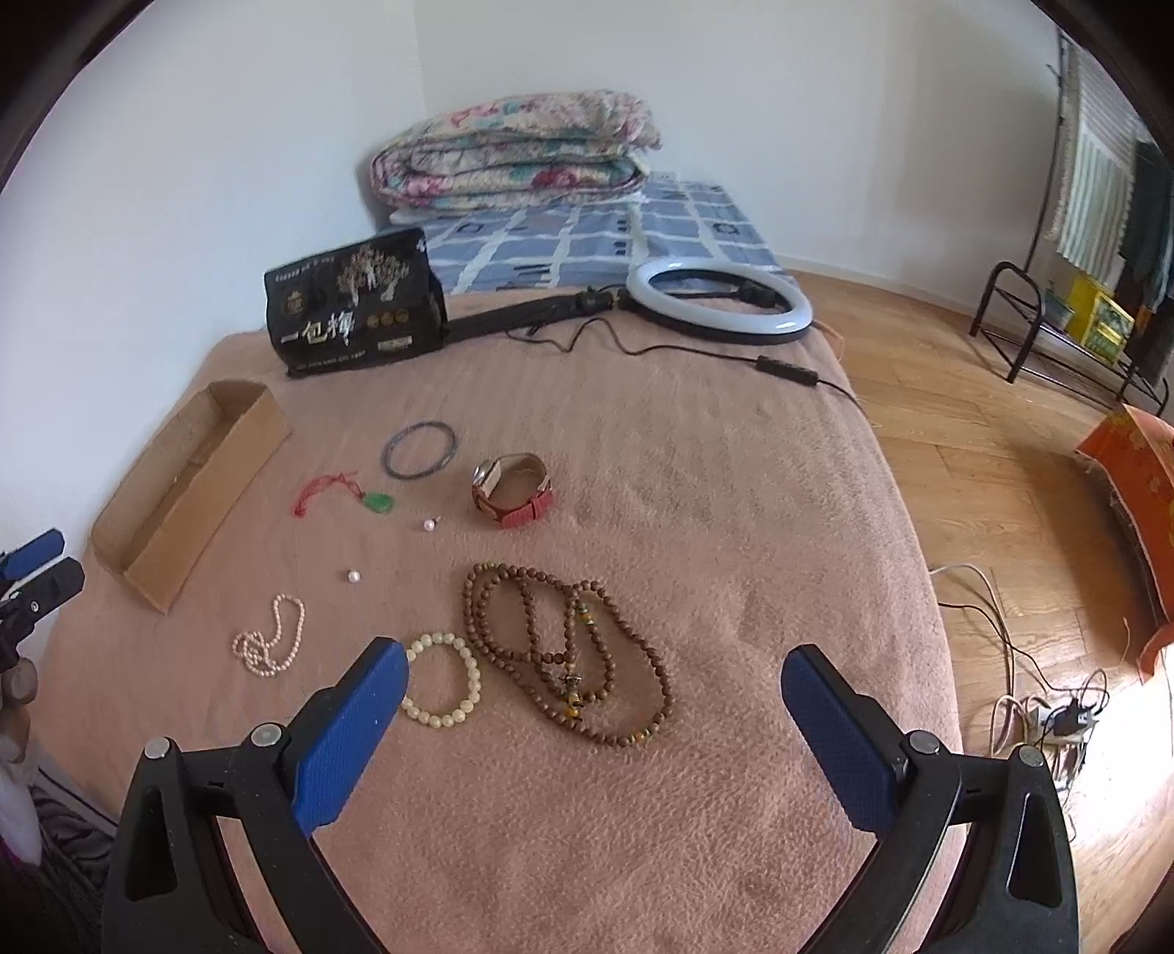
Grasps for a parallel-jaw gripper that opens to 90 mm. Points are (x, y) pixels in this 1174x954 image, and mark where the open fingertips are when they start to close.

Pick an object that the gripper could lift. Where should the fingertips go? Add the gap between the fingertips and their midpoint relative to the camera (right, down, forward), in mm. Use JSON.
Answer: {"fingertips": [[463, 506], [563, 479]], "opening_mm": 79, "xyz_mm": [-59, -13, 340]}

